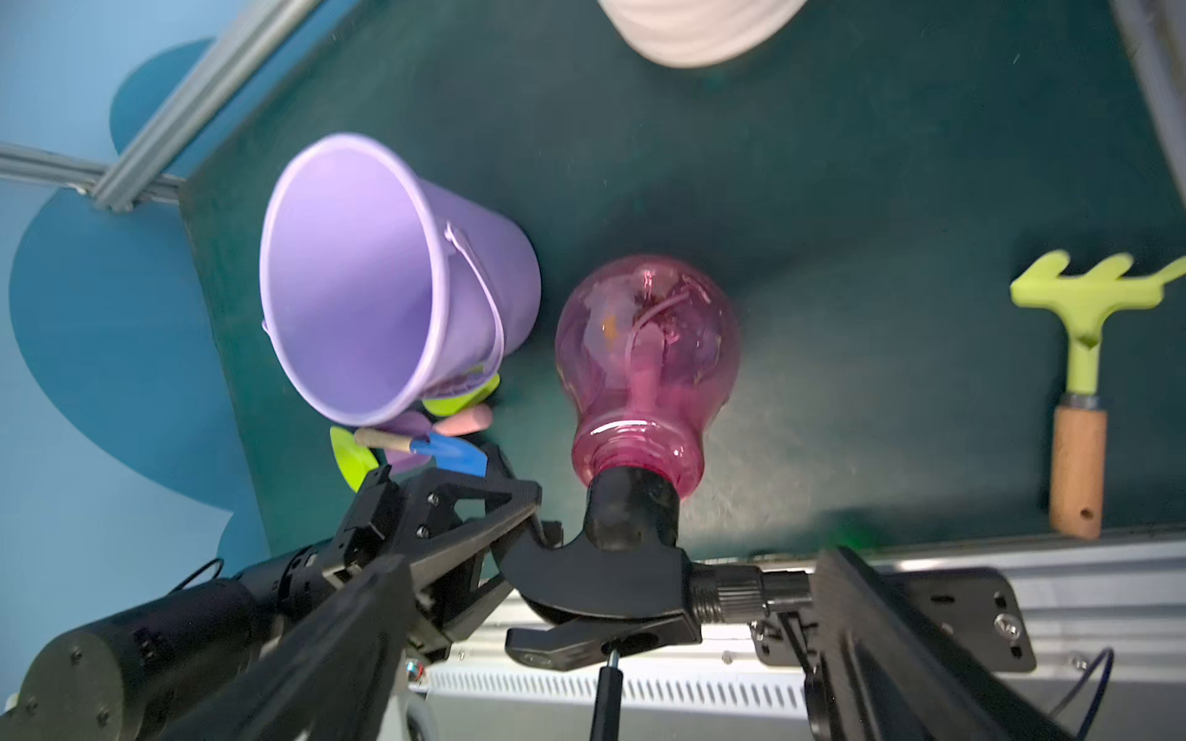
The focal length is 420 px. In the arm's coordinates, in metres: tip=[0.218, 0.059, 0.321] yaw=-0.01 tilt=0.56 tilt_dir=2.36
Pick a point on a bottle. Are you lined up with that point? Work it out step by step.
Bottle: pixel (652, 420)
Going straight down, the gripper lands at: (738, 381)
Error right in the picture ≈ -0.027 m
Error up in the picture ≈ 0.003 m
Picture right, in the arm's axes = (cos(yaw), sin(yaw)) = (cos(-0.01), sin(-0.01)) = (1.000, -0.010)
Picture up, in the arm's axes = (-sin(yaw), cos(yaw)) = (0.010, 1.000)
Move = error right × picture right + error up × picture up = -0.027 × (1.000, -0.010) + 0.003 × (0.010, 1.000) = (-0.027, 0.003) m
New position = tip + move = (0.218, 0.059) + (-0.027, 0.003) = (0.191, 0.062) m
Distance to move = √((-0.027)² + 0.003²) = 0.027 m
Lined up (within 0.02 m)? 0.027 ≥ 0.02, so no
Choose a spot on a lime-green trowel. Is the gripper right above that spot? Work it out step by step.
Lime-green trowel: pixel (1081, 480)
Going straight down, the gripper lands at: (738, 381)
Error right in the picture ≈ 0.220 m
Error up in the picture ≈ -0.045 m
Picture right, in the arm's axes = (cos(yaw), sin(yaw)) = (cos(-0.01), sin(-0.01)) = (1.000, -0.010)
Picture up, in the arm's axes = (-sin(yaw), cos(yaw)) = (0.010, 1.000)
Move = error right × picture right + error up × picture up = 0.220 × (1.000, -0.010) + (-0.045) × (0.010, 1.000) = (0.220, -0.047) m
New position = tip + move = (0.218, 0.059) + (0.220, -0.047) = (0.438, 0.012) m
Distance to move = √(0.220² + (-0.047)²) = 0.225 m
Lined up (within 0.02 m)? 0.225 ≥ 0.02, so no
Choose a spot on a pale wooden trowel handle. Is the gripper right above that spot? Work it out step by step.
Pale wooden trowel handle: pixel (1081, 425)
Going straight down, the gripper lands at: (738, 381)
Error right in the picture ≈ 0.218 m
Error up in the picture ≈ -0.011 m
Picture right, in the arm's axes = (cos(yaw), sin(yaw)) = (cos(-0.01), sin(-0.01)) = (1.000, -0.010)
Picture up, in the arm's axes = (-sin(yaw), cos(yaw)) = (0.010, 1.000)
Move = error right × picture right + error up × picture up = 0.218 × (1.000, -0.010) + (-0.011) × (0.010, 1.000) = (0.218, -0.013) m
New position = tip + move = (0.218, 0.059) + (0.218, -0.013) = (0.436, 0.046) m
Distance to move = √(0.218² + (-0.013)²) = 0.218 m
Lined up (within 0.02 m)? 0.218 ≥ 0.02, so no
